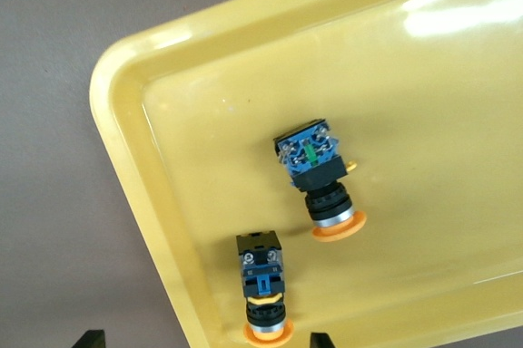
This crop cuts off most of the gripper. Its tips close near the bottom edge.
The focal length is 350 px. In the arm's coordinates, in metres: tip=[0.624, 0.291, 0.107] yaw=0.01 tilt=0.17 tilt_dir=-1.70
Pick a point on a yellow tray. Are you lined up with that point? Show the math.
Yellow tray: at (415, 79)
Spot straight below the gripper: (222, 249)
Error right in the picture: about 0.131 m
Error up in the picture: about 0.121 m
Picture right, in the arm's axes = (cos(yaw), sin(yaw)) = (cos(0.01), sin(0.01)) = (1.000, 0.010)
Picture up, in the arm's axes = (-sin(yaw), cos(yaw)) = (-0.010, 1.000)
Move = error right * picture right + error up * picture up = 0.131 * (1.000, 0.010) + 0.121 * (-0.010, 1.000) = (0.130, 0.122) m
Target = tip + move = (0.624, 0.291) + (0.130, 0.122) = (0.754, 0.413) m
Distance to move = sqrt(0.130^2 + 0.122^2) = 0.178 m
Lined up (within 0.02 m)? 0.178 >= 0.02, so no
